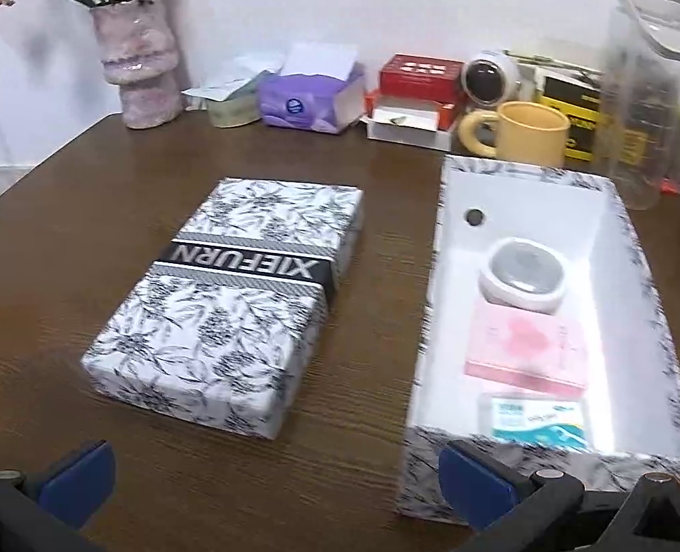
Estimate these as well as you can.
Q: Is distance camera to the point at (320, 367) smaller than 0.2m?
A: No.
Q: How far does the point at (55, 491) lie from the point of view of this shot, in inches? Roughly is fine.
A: 3in.
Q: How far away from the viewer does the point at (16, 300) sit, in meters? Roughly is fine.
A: 0.46m.
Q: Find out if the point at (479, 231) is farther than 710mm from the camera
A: No.
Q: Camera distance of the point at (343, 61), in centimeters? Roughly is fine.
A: 69cm.
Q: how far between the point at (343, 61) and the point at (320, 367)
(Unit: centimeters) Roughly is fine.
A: 50cm.
